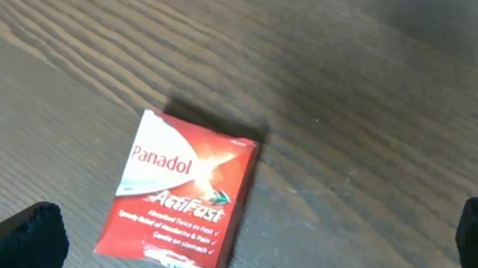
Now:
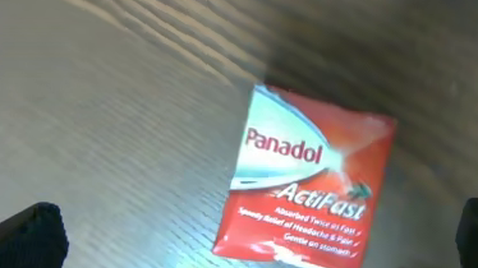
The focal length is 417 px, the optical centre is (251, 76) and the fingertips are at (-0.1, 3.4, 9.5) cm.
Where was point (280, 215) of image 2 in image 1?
[152, 216]
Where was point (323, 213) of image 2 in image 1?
[188, 216]
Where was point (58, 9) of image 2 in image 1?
out of view
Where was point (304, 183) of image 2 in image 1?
[174, 190]
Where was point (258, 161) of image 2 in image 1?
[140, 171]
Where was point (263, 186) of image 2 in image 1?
[141, 193]
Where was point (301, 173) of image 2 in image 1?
[173, 182]
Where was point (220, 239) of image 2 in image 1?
[102, 238]
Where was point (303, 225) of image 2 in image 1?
[170, 225]
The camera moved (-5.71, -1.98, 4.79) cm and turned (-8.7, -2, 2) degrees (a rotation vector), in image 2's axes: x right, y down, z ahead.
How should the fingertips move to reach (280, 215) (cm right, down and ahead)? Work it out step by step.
In image 1: (152, 216)
Lens distortion: small
Without the rotation = (152, 216) rotated by (8.7, 2, -2) degrees = (174, 151)
Shift in x = 174 - 280 = -106 px
Pixels from centre = 174 - 251 = -77 px
Depth = (focal length * move right - pixels from centre * move ahead) / shift = (417 * (-5.71) - (-77) * 4.79) / (-106) = (-2381.07 - (-368.83)) / (-106) = -2012.24 / (-106) = 19.0 cm
Right of the camera = (x - centre x) * depth / focal length = (280 - 251) * 19.0 / 417 = 1.3 cm
Down from the camera = (y - centre y) * depth / focal length = (215 - 76) * 19.0 / 417 = 6.3 cm
Offset = (right, down, depth) - fingertips = (1.3, 6.3, 19.0) - (-0.1, 3.4, 9.5) = (1.4, 2.9, 9.5) cm
Would closing now pinch that exact spot? no
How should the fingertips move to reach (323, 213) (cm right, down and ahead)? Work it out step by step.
In image 1: (188, 216)
Lens distortion: small
Without the rotation = (188, 216) rotated by (8.7, 2, -2) degrees = (209, 150)
Shift in x = 209 - 323 = -114 px
Pixels from centre = 209 - 251 = -42 px
Depth = (focal length * move right - pixels from centre * move ahead) / shift = (417 * (-5.71) - (-42) * 4.79) / (-114) = (-2381.07 - (-201.18)) / (-114) = -2179.89 / (-114) = 19.1 cm
Right of the camera = (x - centre x) * depth / focal length = (323 - 251) * 19.1 / 417 = 3.3 cm
Down from the camera = (y - centre y) * depth / focal length = (213 - 76) * 19.1 / 417 = 6.3 cm
Offset = (right, down, depth) - fingertips = (3.3, 6.3, 19.1) - (-0.1, 3.4, 9.5) = (3.4, 2.9, 9.6) cm
Would closing now pinch that exact spot? no
